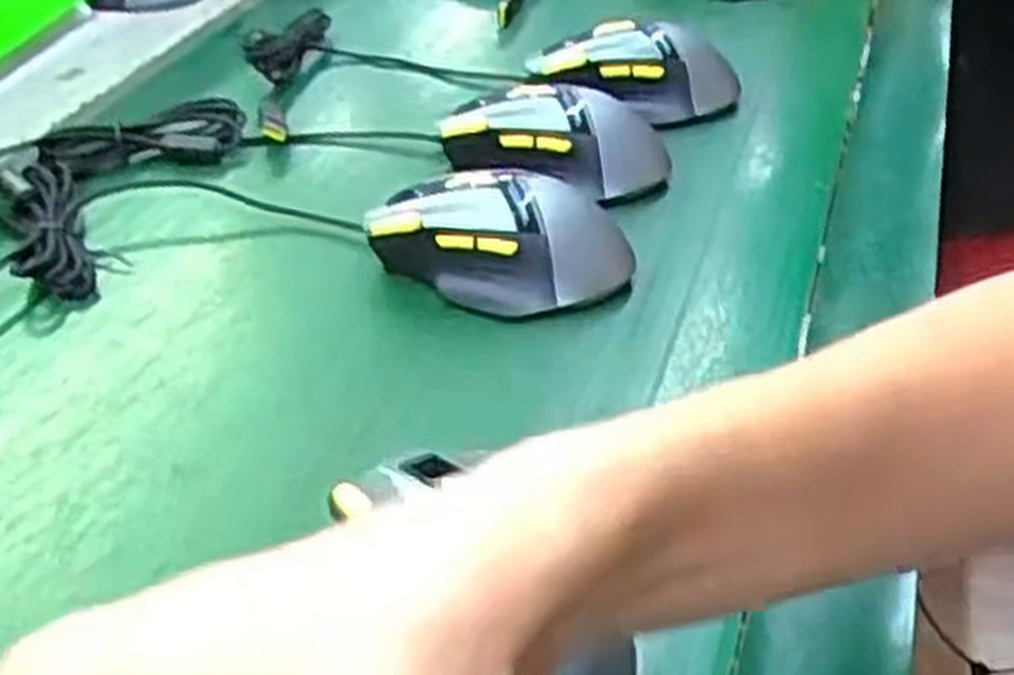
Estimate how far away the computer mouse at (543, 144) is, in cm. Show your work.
Edge pixels: (439, 121), (670, 174)
Actual size: about 11.9 cm
Size in pixels = sqrt((670 - 439)^2 + (174 - 121)^2) = 237 px
Focal length: about 1160 px
Depth = focal length * actual size / size in pixels = 1160 * 11.9 / 237 = 58.2 cm
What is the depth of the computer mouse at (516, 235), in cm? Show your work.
Edge pixels: (368, 244), (630, 244)
Actual size: about 11.4 cm
Size in pixels = 630 - 368 = 262 px
Depth = focal length * actual size / size in pixels = 1160 * 11.4 / 262 = 50.5 cm
